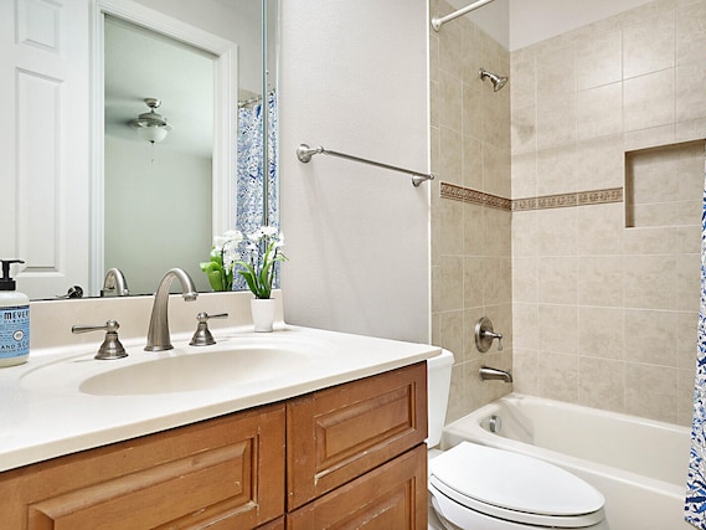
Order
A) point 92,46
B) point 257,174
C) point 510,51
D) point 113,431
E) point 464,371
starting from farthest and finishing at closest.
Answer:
point 510,51, point 464,371, point 257,174, point 92,46, point 113,431

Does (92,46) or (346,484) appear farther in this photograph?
(92,46)

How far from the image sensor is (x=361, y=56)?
1631mm

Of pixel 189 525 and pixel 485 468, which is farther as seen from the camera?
pixel 485 468

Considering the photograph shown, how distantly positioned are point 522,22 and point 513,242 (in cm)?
122

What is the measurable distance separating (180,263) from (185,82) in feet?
1.60

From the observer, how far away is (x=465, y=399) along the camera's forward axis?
2084mm

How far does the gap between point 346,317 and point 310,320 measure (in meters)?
0.17

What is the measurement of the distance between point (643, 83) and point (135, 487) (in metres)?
2.51

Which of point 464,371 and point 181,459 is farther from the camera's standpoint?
point 464,371

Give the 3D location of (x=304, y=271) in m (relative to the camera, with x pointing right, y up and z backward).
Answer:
(-0.16, -0.02, -1.42)

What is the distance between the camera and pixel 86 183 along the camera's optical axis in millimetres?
972

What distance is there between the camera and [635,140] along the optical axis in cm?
210

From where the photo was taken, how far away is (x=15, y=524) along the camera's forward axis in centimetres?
42

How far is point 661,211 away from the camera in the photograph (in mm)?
2111

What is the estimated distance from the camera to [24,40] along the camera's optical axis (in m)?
0.89

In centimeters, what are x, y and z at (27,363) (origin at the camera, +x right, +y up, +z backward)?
(-60, -18, -79)

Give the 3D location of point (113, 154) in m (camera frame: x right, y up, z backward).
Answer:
(-0.57, 0.26, -1.02)

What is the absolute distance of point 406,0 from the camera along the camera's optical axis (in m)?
1.85

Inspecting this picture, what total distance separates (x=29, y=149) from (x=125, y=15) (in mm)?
414

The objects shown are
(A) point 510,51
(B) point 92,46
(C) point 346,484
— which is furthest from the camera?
(A) point 510,51

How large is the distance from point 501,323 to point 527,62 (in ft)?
4.74

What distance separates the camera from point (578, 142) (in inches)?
88.9
